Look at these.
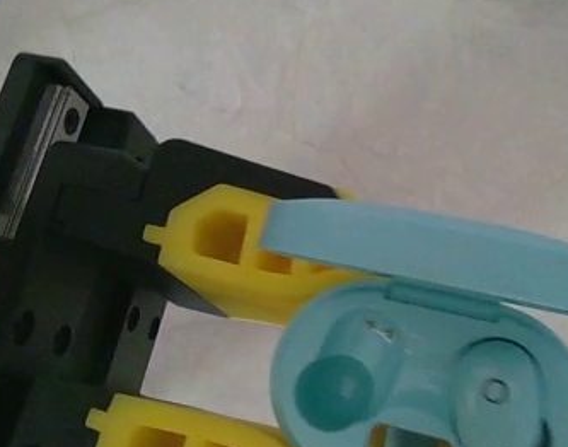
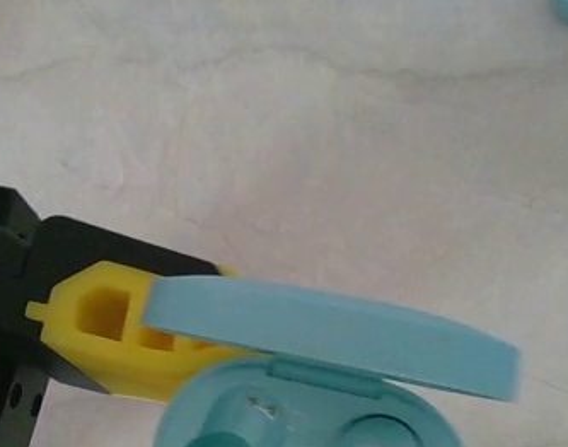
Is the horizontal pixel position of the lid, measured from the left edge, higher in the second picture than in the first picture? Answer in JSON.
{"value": "no"}
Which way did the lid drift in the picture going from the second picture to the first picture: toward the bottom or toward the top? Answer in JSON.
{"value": "toward the top"}
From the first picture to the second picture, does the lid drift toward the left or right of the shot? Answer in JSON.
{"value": "left"}
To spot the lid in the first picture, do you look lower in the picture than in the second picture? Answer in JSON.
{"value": "no"}
